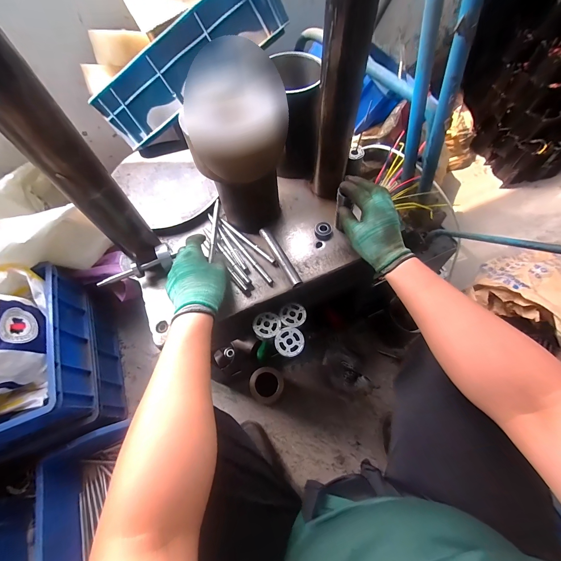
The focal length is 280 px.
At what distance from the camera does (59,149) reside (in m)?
0.320

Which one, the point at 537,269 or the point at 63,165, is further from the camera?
the point at 537,269

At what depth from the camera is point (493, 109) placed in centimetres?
110.6

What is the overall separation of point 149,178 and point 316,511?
0.685m

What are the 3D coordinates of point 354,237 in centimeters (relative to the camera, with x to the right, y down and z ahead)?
(12.1, -7.0, 45.4)

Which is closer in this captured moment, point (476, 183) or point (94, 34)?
point (94, 34)

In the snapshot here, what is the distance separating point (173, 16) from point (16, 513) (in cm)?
116.3

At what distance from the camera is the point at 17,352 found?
642 mm

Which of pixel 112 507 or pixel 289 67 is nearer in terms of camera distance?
pixel 112 507

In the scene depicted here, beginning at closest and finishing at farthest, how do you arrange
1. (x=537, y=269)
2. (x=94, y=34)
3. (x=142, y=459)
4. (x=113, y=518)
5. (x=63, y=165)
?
(x=113, y=518) < (x=142, y=459) < (x=63, y=165) < (x=94, y=34) < (x=537, y=269)

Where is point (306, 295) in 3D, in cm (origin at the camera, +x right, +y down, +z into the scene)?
(8.3, 4.9, 88.0)

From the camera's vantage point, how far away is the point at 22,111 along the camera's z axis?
27.9 centimetres

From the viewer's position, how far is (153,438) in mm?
300

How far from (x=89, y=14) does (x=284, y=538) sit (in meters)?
1.090

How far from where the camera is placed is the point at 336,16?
33.6cm

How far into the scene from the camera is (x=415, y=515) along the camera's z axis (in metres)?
0.311

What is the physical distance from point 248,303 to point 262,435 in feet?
1.527

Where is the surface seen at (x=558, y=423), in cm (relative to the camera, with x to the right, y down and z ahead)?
(28.9, 14.9, 28.8)

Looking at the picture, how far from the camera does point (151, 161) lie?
2.138 ft

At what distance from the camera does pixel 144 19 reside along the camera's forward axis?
0.529 meters

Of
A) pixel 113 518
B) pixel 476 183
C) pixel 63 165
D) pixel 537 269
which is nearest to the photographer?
pixel 113 518

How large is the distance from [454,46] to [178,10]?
50.4cm

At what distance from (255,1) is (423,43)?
0.325m
